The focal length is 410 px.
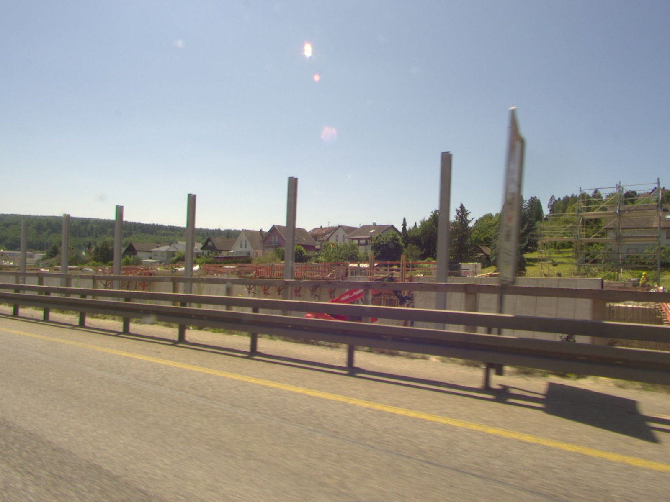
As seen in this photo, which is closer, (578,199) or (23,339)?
(23,339)

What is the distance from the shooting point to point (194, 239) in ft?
52.1

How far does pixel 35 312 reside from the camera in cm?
1328

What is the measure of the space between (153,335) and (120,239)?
11646 millimetres

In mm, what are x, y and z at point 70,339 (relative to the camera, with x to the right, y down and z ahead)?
(-5288, 1715, 8497)

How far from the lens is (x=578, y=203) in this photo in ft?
106

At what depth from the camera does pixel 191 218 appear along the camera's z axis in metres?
15.8

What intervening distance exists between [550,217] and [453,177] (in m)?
30.9

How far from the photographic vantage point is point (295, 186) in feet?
42.5

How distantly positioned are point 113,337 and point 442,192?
797 centimetres

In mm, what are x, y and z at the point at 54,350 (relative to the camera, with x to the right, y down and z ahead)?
(-4833, 1666, 7336)

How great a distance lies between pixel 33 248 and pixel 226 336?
2168 cm

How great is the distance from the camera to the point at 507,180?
451 centimetres

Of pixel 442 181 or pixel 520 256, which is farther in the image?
pixel 442 181

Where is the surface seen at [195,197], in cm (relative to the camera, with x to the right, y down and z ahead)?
(-528, -195, 1594)

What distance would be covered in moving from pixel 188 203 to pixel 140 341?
8545mm

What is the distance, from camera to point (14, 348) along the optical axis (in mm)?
7689

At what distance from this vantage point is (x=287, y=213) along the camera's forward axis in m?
12.8

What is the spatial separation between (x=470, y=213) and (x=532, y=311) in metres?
31.6

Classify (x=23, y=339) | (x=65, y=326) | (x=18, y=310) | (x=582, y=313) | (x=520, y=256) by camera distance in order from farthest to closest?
(x=582, y=313) → (x=18, y=310) → (x=65, y=326) → (x=23, y=339) → (x=520, y=256)

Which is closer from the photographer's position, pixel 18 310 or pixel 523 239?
pixel 523 239

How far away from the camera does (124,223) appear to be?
18.8 meters

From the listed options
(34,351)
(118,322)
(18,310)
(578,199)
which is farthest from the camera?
(578,199)
